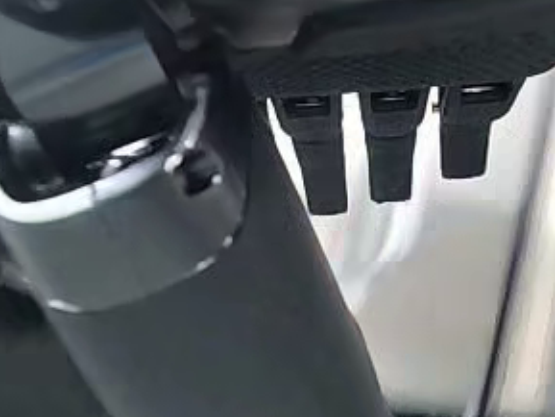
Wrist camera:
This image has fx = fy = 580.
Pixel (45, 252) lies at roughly 6 cm from the camera.
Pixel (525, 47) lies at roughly 7 cm from the camera.
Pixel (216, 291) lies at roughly 7 cm from the camera.
